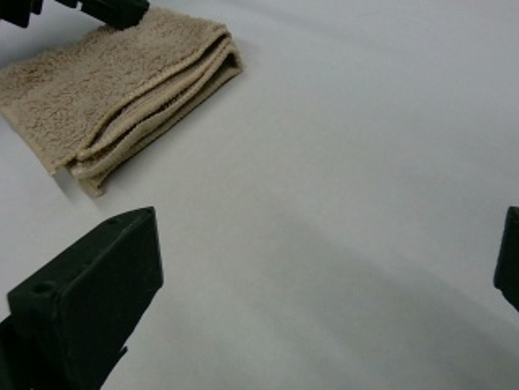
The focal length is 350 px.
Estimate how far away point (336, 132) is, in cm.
17.9
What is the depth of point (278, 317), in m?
0.13
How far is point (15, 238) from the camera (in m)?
0.18
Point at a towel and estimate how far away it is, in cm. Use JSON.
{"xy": [93, 98], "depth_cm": 20.2}
